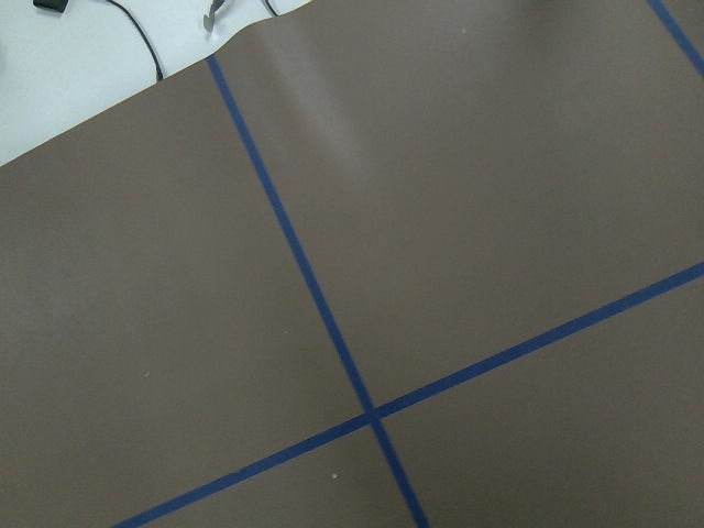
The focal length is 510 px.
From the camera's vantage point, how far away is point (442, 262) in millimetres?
454

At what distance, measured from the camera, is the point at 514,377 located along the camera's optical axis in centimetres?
43.0

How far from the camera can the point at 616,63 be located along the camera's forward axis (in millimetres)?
451

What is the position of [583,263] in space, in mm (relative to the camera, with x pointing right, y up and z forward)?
(196, 2, 433)

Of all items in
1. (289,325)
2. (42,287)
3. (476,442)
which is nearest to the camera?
(476,442)

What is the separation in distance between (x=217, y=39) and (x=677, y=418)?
0.560 metres

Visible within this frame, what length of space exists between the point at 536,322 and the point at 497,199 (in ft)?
0.368

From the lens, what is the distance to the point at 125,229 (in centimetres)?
51.7

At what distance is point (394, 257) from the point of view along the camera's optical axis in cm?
46.3

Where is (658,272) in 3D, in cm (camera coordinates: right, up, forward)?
(25.3, -0.5, 42.1)

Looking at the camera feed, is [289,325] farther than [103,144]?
No

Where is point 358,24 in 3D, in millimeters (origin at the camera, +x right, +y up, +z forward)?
(6, 237, 501)

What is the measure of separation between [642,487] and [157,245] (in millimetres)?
478

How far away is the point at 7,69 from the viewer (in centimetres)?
60.5

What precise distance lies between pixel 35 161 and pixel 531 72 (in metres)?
0.515

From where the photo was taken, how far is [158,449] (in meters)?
0.479

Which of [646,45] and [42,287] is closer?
[646,45]

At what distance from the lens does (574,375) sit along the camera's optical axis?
422 mm

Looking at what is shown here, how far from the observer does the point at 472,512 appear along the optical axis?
1.385 feet

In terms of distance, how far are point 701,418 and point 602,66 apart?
1.008 feet

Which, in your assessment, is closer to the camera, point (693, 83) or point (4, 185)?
point (693, 83)

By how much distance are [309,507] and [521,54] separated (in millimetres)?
450

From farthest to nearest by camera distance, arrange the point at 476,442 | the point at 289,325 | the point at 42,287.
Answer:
the point at 42,287, the point at 289,325, the point at 476,442
